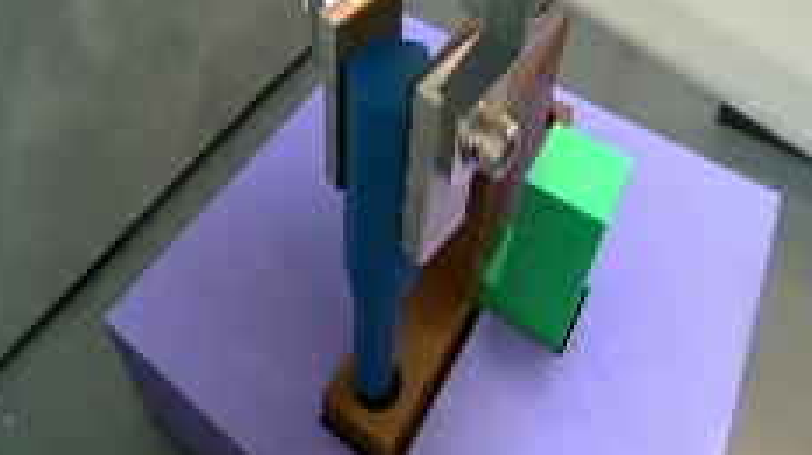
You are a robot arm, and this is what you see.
3D distance between the brown board at pixel column 439, row 344 and the green block at pixel column 561, row 232 (millimetres) ... 55
the green block_width (millimetres) ... 28
